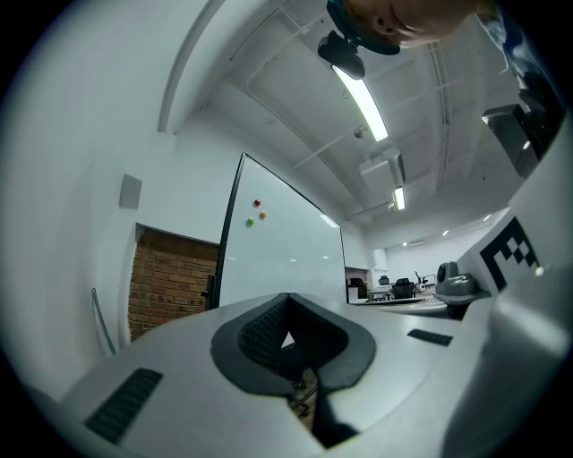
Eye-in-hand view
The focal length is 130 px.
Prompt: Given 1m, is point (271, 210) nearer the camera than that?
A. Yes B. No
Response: A.

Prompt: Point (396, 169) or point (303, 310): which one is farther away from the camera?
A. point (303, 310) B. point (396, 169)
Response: B.

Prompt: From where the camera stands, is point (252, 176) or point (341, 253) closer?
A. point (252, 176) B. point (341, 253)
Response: A.

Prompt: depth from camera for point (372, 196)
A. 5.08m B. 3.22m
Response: B.

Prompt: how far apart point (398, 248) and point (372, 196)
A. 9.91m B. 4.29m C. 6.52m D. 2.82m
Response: D.

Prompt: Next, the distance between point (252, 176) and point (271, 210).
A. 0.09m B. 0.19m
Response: B.

